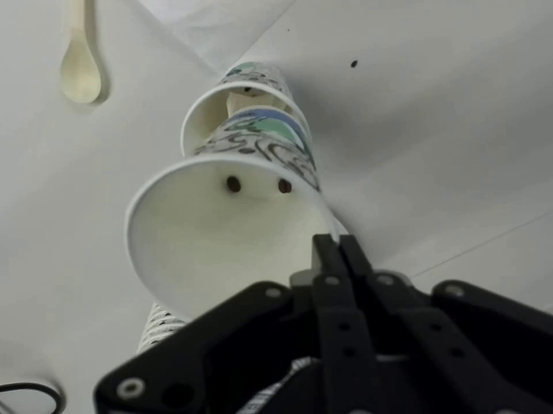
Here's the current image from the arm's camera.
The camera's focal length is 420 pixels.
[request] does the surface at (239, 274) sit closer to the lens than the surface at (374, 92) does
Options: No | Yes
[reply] Yes
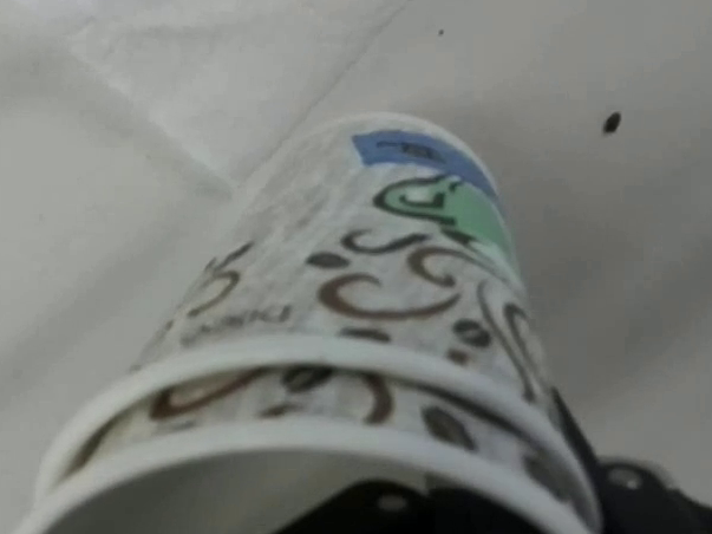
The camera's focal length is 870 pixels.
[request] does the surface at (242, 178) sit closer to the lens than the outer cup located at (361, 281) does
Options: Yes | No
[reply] No
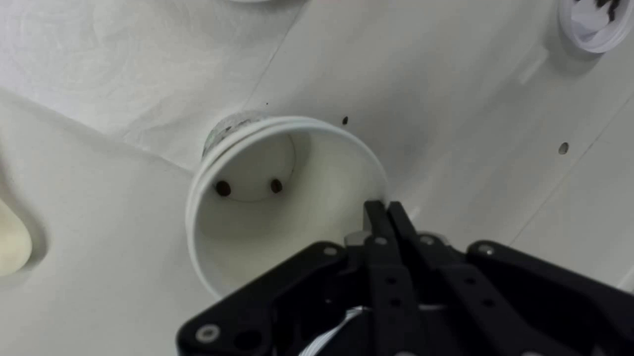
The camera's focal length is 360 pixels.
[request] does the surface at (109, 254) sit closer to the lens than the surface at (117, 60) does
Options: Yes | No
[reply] No
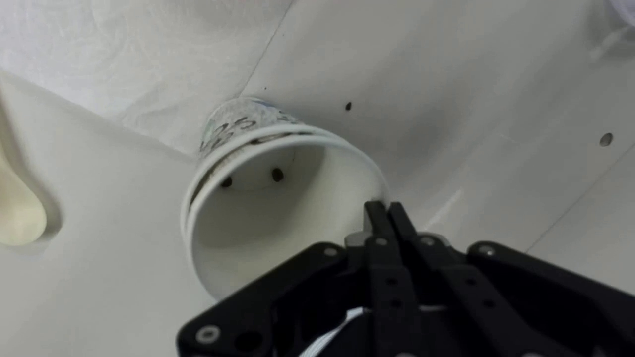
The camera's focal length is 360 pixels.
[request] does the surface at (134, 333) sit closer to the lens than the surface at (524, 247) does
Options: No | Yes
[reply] Yes
